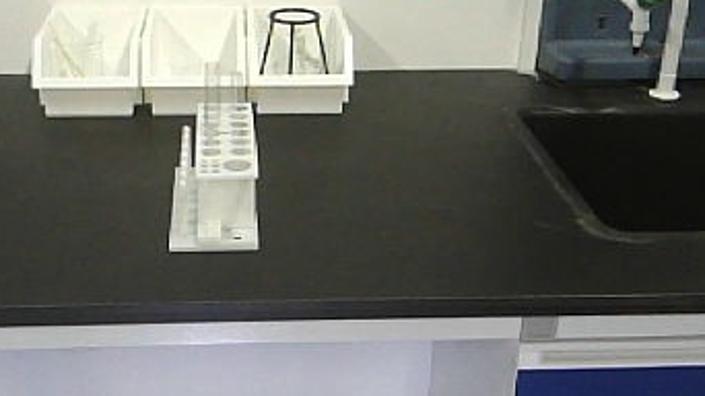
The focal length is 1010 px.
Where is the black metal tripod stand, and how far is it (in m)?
(314, 19), 1.641 m
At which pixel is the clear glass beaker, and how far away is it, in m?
(87, 36), 1.632 m
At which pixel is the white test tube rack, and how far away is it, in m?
(213, 203), 1.149 m
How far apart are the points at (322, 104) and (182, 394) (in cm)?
48.2
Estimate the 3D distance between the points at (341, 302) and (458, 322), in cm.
13.2
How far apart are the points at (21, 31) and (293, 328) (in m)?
0.828
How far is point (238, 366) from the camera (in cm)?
151.1
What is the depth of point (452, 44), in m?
1.678
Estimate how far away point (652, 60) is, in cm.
161.3
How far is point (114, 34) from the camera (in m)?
1.644
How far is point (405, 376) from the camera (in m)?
1.518
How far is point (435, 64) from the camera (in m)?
1.687
